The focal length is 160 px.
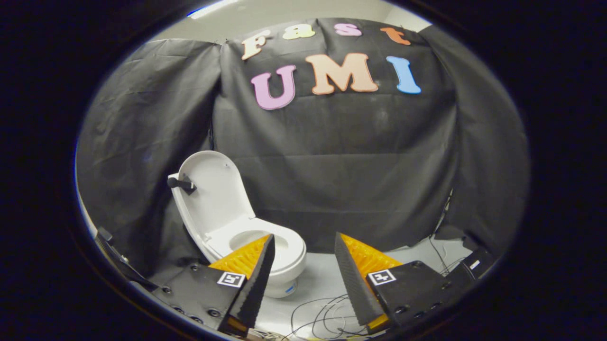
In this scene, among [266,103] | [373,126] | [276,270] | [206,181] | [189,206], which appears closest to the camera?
[276,270]

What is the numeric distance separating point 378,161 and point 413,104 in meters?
0.414

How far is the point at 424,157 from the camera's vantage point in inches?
25.65

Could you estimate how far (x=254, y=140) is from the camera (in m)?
0.859

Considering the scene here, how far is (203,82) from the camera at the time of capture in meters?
0.666

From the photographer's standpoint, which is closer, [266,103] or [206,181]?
[206,181]

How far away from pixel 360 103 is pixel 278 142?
0.498m

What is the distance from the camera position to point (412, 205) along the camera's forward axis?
2.356ft

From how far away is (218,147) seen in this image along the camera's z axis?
0.897 metres

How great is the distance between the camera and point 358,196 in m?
0.789

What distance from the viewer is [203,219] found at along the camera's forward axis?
1.739 feet

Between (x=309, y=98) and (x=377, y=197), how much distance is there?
2.273 feet

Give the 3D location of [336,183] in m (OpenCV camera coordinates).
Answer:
(0.152, 0.040, 0.797)

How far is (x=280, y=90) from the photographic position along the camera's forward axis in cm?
72.5

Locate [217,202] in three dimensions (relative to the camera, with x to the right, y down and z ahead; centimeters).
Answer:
(-40.2, 13.2, 60.5)

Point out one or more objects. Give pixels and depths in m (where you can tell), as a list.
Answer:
- white floor (317, 279): 0.569 m
- short black handle (181, 183): 0.440 m
- small white toilet (280, 258)
- dark box (477, 262)

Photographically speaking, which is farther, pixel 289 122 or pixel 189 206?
pixel 289 122

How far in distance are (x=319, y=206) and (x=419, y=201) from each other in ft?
1.915
